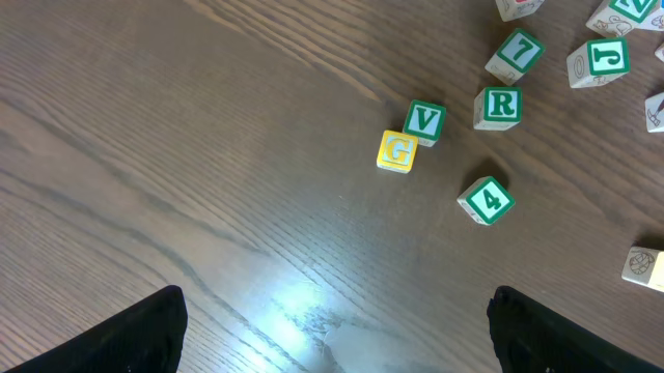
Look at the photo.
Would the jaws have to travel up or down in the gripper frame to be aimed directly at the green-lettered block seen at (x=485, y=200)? Down.
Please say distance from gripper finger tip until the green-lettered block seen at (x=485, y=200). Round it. 0.22 m.
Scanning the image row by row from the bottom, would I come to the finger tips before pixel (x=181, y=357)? No.
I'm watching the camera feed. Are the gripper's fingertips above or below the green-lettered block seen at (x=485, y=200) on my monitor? Below.
